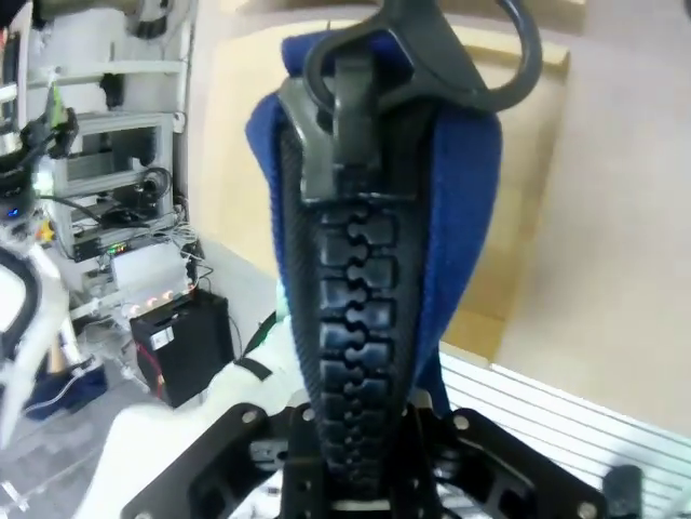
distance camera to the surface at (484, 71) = 288 millimeters
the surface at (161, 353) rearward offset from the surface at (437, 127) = 1791 millimeters
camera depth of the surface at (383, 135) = 67 millimeters
